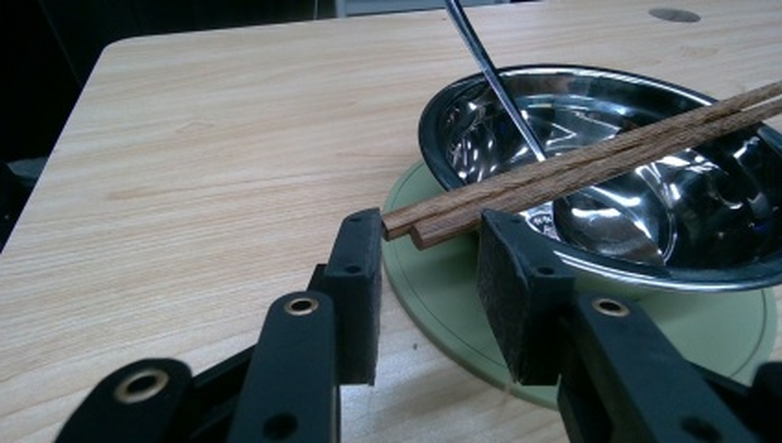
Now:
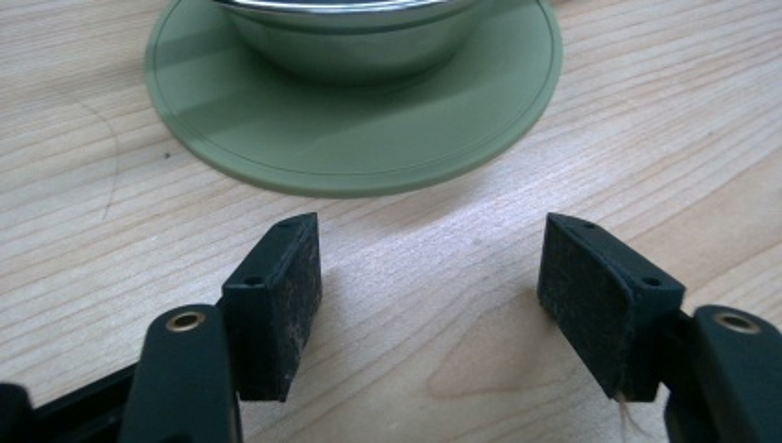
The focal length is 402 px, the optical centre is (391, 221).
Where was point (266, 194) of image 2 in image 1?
[518, 403]
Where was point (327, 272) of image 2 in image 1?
out of view
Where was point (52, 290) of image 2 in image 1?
out of view
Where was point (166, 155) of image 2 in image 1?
[414, 346]
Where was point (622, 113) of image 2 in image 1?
out of view
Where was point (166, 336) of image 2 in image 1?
on the gripper
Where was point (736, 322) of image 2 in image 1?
on the gripper
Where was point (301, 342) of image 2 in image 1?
on the gripper
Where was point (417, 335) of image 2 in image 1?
out of view
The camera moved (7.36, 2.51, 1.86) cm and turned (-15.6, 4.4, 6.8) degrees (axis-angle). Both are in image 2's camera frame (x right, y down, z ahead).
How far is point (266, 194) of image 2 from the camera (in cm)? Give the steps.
Match in image 1: (518, 403)
Lens distortion: small
With the camera's turn undone = (518, 403) rotated by (15.6, -4.4, -6.8) degrees = (489, 268)
Parallax in x = 489 - 266 = 223 px
Pixels from centre = 489 - 391 = 98 px
Depth = (focal length * move right - pixels from centre * move ahead) / parallax = (402 * 7.36 - 98 * 1.86) / 223 = (2958.72 - 182.28) / 223 = 2776.44 / 223 = 12.5 cm
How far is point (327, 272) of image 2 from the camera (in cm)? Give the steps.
Match in image 1: out of view, so can't triangulate
Depth by eye ~ 11.1 cm
